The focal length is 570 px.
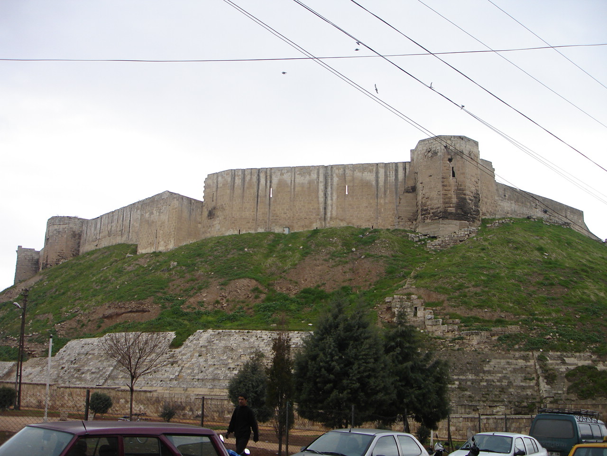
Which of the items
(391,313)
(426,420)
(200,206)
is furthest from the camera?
(200,206)

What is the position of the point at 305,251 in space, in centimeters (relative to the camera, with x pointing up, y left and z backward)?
(-132, -10, -3278)

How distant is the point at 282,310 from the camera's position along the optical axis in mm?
27203

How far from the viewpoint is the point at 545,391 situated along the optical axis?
1794 centimetres

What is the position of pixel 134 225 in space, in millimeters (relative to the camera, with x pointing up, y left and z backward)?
(201, 13022, -44062)

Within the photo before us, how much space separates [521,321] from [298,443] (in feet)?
39.4

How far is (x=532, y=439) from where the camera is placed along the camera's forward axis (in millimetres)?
10344

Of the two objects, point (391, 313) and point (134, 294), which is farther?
point (134, 294)

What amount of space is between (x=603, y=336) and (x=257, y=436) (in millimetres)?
16888

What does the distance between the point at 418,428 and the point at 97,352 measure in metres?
15.5

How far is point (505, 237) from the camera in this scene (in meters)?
30.7

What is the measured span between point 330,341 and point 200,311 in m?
15.6

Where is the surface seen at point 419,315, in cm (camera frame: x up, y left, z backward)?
(-347, -460, -2269)

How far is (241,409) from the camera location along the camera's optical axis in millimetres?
8570

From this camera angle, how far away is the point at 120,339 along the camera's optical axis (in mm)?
23641

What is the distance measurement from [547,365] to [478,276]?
23.9 feet

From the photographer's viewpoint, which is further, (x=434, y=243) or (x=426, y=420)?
(x=434, y=243)

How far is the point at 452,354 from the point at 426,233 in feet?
44.1

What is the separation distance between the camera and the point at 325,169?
36.5 m

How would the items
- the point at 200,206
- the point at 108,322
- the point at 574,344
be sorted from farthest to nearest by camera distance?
the point at 200,206 → the point at 108,322 → the point at 574,344

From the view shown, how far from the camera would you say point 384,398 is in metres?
12.9

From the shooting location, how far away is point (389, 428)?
13539 mm
